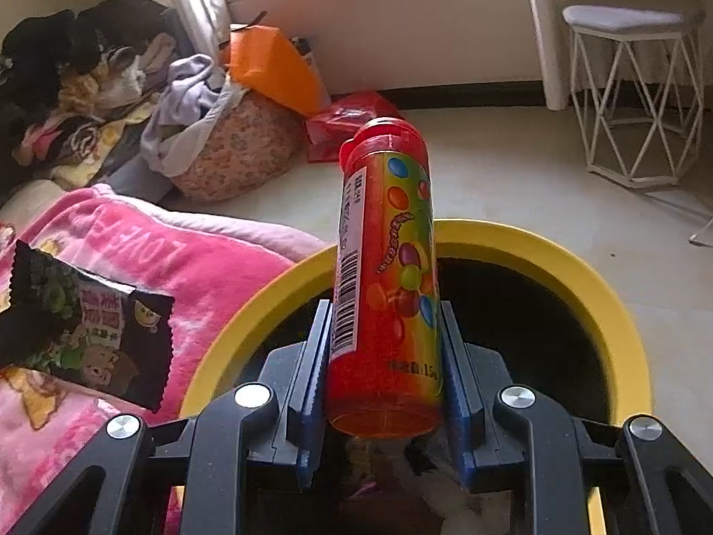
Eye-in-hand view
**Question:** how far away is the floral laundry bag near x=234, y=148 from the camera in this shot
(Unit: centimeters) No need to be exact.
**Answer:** 150 centimeters.

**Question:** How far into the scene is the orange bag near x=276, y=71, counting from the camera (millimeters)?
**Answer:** 1499 millimeters.

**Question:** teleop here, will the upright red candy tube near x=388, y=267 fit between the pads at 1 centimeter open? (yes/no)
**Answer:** No.

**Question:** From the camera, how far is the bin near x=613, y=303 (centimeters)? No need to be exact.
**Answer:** 20 centimeters.

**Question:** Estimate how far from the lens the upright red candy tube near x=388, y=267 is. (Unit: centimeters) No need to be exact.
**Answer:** 10 centimeters.

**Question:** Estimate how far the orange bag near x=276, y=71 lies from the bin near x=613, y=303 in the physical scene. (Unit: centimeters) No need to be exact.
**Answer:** 151 centimeters.

